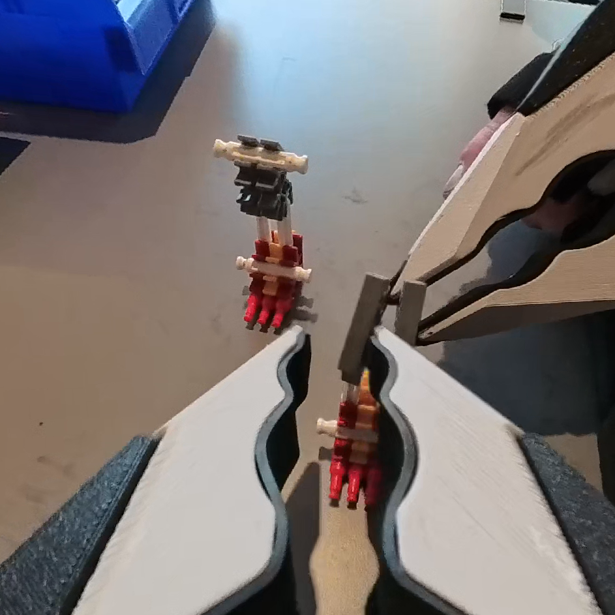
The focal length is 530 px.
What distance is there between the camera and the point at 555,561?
0.064 metres

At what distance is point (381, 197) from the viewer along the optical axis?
0.956 feet

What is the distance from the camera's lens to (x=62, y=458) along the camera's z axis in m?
0.193

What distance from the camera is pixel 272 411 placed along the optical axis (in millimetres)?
100

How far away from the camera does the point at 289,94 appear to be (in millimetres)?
357

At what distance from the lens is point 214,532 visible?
7.3 centimetres

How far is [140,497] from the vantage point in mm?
80
